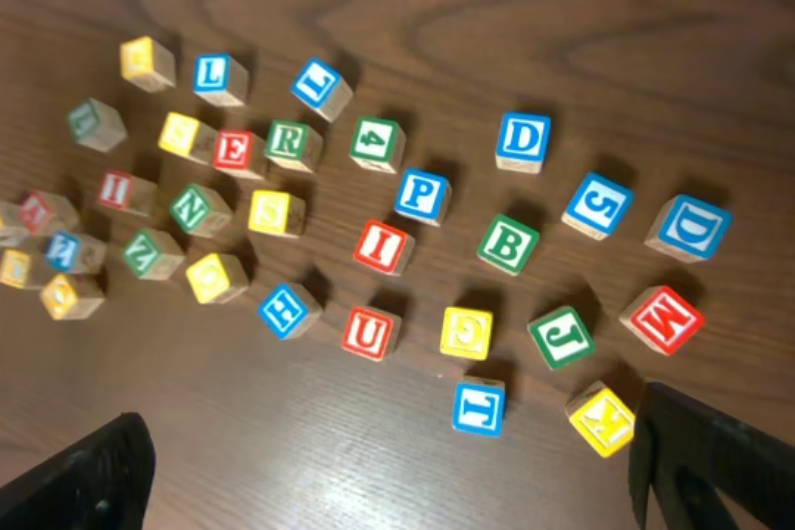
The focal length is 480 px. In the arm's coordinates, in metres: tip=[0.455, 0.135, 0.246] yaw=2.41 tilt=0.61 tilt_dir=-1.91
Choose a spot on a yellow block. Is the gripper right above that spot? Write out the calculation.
Yellow block: pixel (467, 323)
Where the gripper would land: (469, 360)
Offset right in the picture ≈ 0.001 m
Offset up in the picture ≈ 0.026 m
Picture right, in the arm's axes = (cos(yaw), sin(yaw)) = (cos(2.41), sin(2.41)) = (-0.744, 0.668)
Picture up, in the arm's axes = (-sin(yaw), cos(yaw)) = (-0.668, -0.744)
Move = offset right × picture right + offset up × picture up = 0.001 × (-0.744, 0.668) + 0.026 × (-0.668, -0.744) = (-0.018, -0.019) m
Target = tip + move = (0.455, 0.135) + (-0.018, -0.019) = (0.437, 0.116) m
Length of the move = √((-0.018)² + (-0.019)²) = 0.026 m
Lined up (within 0.02 m)? 0.026 ≥ 0.02, so no
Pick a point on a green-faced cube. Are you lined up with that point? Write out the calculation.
Green-faced cube: pixel (560, 333)
Where the gripper would land: (469, 360)
Offset right in the picture ≈ 0.058 m
Offset up in the picture ≈ 0.020 m
Picture right, in the arm's axes = (cos(yaw), sin(yaw)) = (cos(2.41), sin(2.41)) = (-0.744, 0.668)
Picture up, in the arm's axes = (-sin(yaw), cos(yaw)) = (-0.668, -0.744)
Move = offset right × picture right + offset up × picture up = 0.058 × (-0.744, 0.668) + 0.020 × (-0.668, -0.744) = (-0.057, 0.024) m
Target = tip + move = (0.455, 0.135) + (-0.057, 0.024) = (0.398, 0.159) m
Length of the move = √((-0.057)² + 0.024²) = 0.062 m
Lined up (within 0.02 m)? 0.062 ≥ 0.02, so no
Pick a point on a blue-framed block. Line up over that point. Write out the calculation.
Blue-framed block: pixel (477, 399)
Where the gripper would land: (469, 360)
Offset right in the picture ≈ 0.007 m
Offset up in the picture ≈ -0.022 m
Picture right, in the arm's axes = (cos(yaw), sin(yaw)) = (cos(2.41), sin(2.41)) = (-0.744, 0.668)
Picture up, in the arm's axes = (-sin(yaw), cos(yaw)) = (-0.668, -0.744)
Move = offset right × picture right + offset up × picture up = 0.007 × (-0.744, 0.668) + (-0.022) × (-0.668, -0.744) = (0.009, 0.021) m
Target = tip + move = (0.455, 0.135) + (0.009, 0.021) = (0.464, 0.156) m
Length of the move = √(0.009² + 0.021²) = 0.023 m
Already lined up (within 0.02 m)? 0.023 ≥ 0.02, so no
